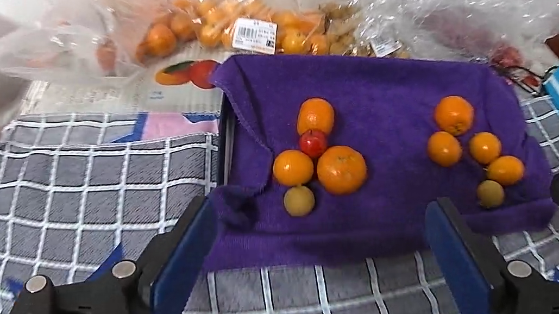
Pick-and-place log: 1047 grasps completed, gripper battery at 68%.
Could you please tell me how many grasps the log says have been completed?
1047 grasps
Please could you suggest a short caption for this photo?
Two clusters of fruit on purple cloth
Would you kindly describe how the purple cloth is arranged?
It is spread out with its edges raised, lining a shallow rectangular area.
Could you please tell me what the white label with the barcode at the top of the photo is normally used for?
It is normally used to identify a product and let it be scanned at a checkout.
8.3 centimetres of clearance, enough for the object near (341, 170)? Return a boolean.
True
